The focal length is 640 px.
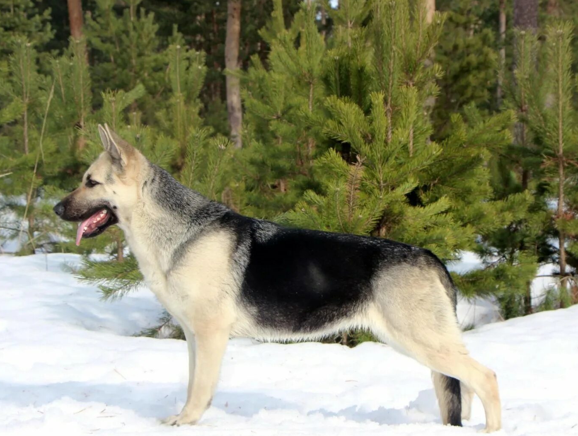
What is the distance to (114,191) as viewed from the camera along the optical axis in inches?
183

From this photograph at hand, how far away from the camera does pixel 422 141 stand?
6.85m

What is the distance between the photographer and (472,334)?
289 inches

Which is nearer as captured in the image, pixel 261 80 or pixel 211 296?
pixel 211 296

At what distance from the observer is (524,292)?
26.0ft

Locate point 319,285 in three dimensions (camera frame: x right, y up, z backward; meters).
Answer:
(0.21, -0.46, -4.43)

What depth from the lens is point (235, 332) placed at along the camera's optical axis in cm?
464

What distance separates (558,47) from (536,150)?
1256 millimetres

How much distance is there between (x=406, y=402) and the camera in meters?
5.39

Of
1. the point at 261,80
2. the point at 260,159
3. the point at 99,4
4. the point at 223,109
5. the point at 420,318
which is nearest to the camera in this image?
the point at 420,318

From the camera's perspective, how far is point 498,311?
28.7 ft

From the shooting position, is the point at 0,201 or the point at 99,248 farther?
the point at 0,201

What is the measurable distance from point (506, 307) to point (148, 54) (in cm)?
1424

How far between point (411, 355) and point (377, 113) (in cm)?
284

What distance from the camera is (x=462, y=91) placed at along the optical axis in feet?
45.9

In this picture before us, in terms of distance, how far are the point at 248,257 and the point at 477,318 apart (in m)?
5.41

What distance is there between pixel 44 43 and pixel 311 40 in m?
19.1

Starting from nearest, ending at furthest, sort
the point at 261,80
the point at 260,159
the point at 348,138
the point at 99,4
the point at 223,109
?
the point at 348,138 → the point at 260,159 → the point at 261,80 → the point at 99,4 → the point at 223,109

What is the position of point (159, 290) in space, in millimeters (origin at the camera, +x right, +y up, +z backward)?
(-933, -522, -4624)

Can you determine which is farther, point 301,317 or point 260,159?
point 260,159

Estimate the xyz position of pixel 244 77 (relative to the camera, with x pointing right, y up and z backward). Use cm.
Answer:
(-79, 246, -1127)

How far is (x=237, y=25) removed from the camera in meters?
20.0

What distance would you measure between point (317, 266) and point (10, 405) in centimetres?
265
